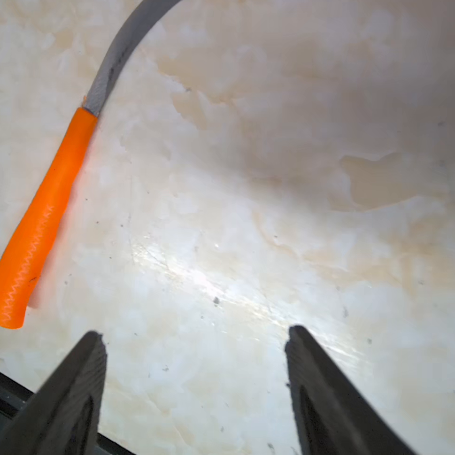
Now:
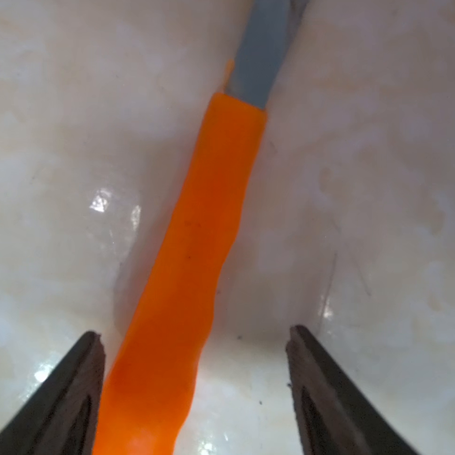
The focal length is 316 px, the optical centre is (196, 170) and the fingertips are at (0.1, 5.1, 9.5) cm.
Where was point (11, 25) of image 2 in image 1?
[1, 92]
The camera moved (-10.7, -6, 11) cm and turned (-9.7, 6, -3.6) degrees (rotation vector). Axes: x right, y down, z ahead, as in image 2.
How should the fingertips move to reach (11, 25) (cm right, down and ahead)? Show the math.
Same point in image 1: (1, 92)
Lens distortion: small
Corrected for the turn = (1, 92) rotated by (9.7, -6, 3.6) degrees = (-55, 8)
Parallax in x = -55 - 11 = -66 px
Pixels from centre = -55 - 196 = -251 px
Depth = (focal length × move right - pixels from centre × move ahead) / parallax = (316 × (-10.7) - (-251) × 11) / (-66) = (-3381.2 - (-2761)) / (-66) = -620.2 / (-66) = 9.4 cm
Right of the camera ≈ -5.5 cm
Down from the camera ≈ -4.0 cm
Offset = (right, down, depth) - fingertips = (-5.5, -4.0, 9.4) - (0.1, 5.1, 9.5) = (-5.6, -9.1, -0.1) cm
Would closing now pinch that exact spot? no
